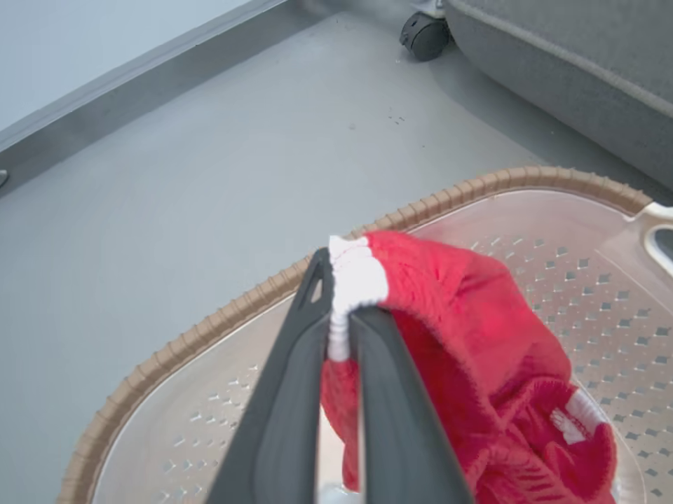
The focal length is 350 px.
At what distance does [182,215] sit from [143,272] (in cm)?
7.6

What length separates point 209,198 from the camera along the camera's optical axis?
1.307ft

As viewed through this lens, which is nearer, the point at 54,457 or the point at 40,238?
the point at 54,457

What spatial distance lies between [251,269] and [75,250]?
0.224 metres

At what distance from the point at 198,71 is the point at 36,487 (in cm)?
54.5

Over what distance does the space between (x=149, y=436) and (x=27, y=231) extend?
41.7cm

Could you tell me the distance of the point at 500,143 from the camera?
1.242 feet

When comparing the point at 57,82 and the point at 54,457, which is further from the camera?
the point at 57,82

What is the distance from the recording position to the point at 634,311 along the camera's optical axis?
0.185 metres

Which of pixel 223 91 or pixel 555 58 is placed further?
pixel 223 91

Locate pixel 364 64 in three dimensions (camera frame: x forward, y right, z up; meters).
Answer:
(0.475, 0.040, 0.266)

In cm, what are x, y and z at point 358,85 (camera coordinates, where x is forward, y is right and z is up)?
(45.5, 3.1, 22.5)

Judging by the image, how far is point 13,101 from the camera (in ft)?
1.166

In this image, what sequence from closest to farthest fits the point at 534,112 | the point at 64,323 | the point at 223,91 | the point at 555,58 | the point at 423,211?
1. the point at 423,211
2. the point at 555,58
3. the point at 64,323
4. the point at 534,112
5. the point at 223,91

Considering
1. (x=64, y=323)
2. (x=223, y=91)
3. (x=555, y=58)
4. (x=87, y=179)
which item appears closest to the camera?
(x=555, y=58)

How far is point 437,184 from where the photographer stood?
1.195 feet

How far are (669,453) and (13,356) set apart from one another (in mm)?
541

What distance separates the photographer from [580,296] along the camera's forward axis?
0.205m

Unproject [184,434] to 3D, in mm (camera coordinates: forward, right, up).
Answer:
(168, -74, -90)

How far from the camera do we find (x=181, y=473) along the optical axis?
0.170m

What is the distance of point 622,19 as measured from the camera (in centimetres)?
22.0

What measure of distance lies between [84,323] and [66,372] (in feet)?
0.159

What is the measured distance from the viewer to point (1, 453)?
294mm
